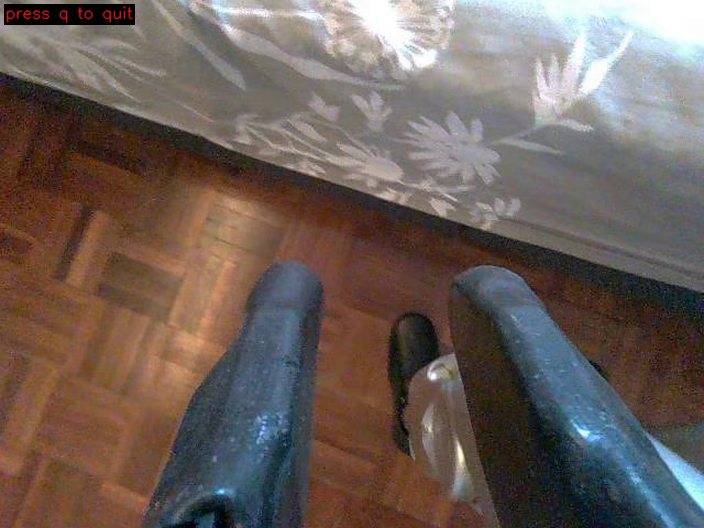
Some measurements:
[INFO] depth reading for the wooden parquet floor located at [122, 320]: 694 millimetres
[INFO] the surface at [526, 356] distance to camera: 67 millimetres
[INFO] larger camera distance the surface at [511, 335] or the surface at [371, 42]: the surface at [371, 42]
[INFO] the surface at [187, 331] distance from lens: 686 millimetres
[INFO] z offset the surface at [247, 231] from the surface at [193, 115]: 253 millimetres
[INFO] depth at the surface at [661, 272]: 412 millimetres
